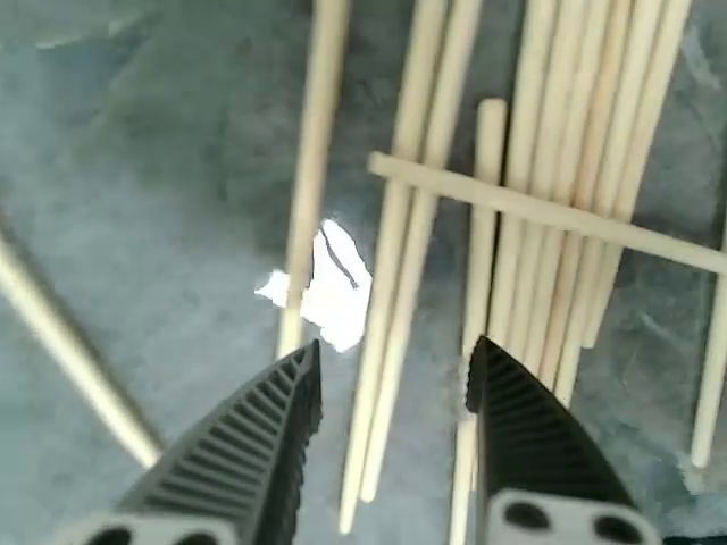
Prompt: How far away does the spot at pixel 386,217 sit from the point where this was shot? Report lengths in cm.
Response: 12.1

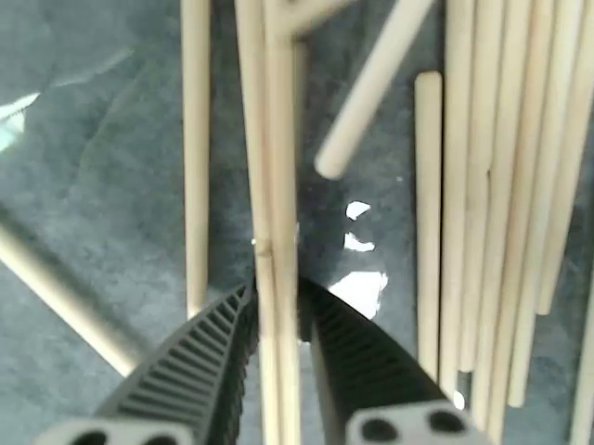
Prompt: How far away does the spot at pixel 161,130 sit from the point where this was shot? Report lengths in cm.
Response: 11.8

